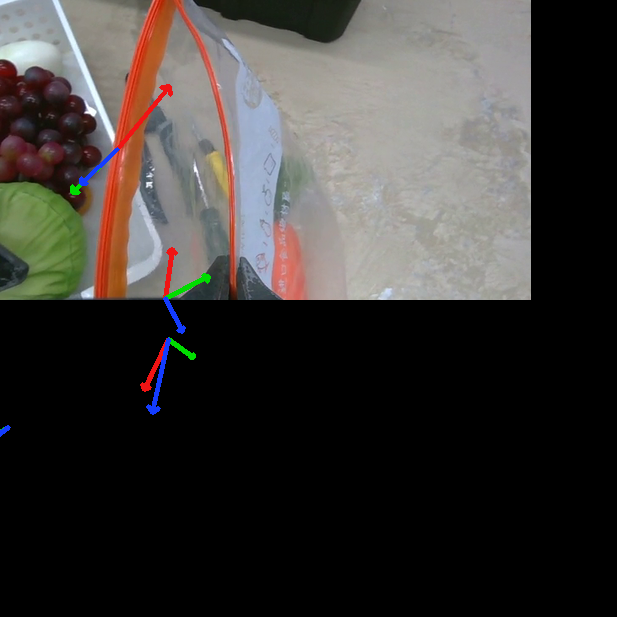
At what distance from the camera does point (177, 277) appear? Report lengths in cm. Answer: 33.0
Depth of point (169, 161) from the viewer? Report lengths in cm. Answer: 37.3
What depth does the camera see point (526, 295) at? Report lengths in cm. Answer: 36.3
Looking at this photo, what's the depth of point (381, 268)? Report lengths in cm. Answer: 35.7
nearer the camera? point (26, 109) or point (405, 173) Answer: point (26, 109)
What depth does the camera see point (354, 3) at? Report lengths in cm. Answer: 39.9
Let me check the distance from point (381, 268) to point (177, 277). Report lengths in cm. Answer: 19.7
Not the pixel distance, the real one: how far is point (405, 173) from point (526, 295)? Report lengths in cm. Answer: 16.1
